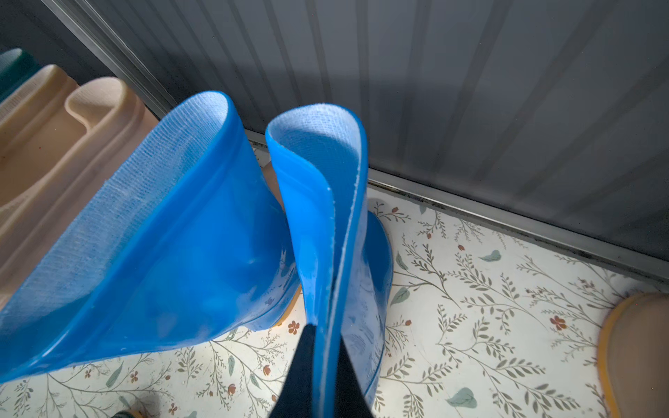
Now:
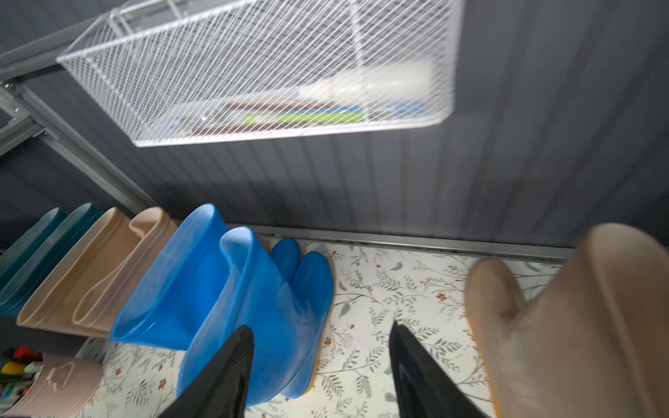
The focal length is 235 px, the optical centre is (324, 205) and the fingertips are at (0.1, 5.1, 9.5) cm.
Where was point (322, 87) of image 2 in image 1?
out of view
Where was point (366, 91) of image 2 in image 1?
out of view
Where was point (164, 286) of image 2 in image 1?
[116, 253]
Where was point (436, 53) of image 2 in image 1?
out of view
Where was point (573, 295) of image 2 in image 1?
out of view
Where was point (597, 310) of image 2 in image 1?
out of view
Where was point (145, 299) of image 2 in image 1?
[72, 278]
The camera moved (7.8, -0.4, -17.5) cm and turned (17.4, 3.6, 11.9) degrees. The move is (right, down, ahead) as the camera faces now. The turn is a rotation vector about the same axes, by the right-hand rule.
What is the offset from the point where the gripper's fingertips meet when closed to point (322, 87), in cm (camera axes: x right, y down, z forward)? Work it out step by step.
In image 1: out of view, so can't triangulate
Estimated depth ≈ 23.0 cm
Right of the camera ≈ -0.1 cm
Down from the camera ≈ -10.8 cm
Offset = (right, down, depth) - fingertips = (-0.1, -10.8, 23.0) - (0.1, 5.1, 9.5) = (-0.2, -15.9, 13.5) cm
Between the fingers? no
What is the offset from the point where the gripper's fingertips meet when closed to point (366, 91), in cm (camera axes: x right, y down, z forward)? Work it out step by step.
In image 1: out of view, so can't triangulate
Estimated depth ≈ 20.7 cm
Right of the camera ≈ 3.7 cm
Down from the camera ≈ -9.4 cm
Offset = (right, down, depth) - fingertips = (3.7, -9.4, 20.7) - (0.1, 5.1, 9.5) = (3.6, -14.5, 11.2) cm
Between the fingers? no
